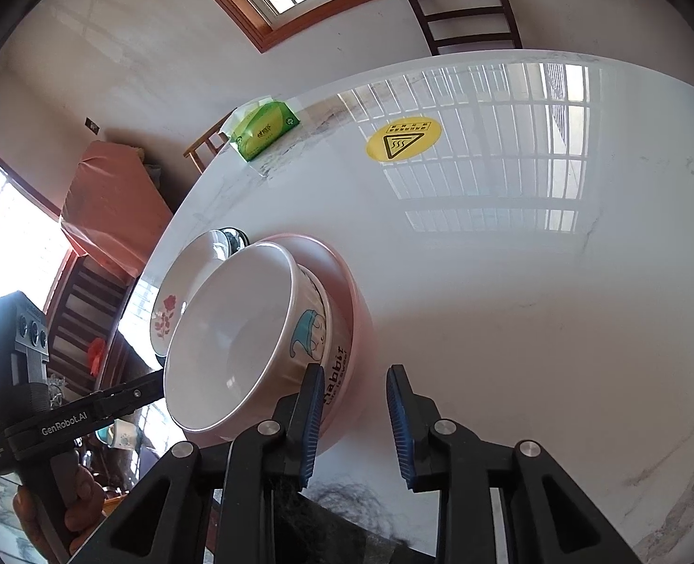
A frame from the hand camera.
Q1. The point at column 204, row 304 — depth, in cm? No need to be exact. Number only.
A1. 18

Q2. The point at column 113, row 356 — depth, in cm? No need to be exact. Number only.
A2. 166

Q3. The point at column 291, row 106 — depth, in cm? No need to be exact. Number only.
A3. 59

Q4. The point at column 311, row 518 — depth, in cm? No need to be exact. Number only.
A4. 15

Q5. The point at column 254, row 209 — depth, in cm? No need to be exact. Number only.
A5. 39

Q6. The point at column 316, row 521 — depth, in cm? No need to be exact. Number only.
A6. 15

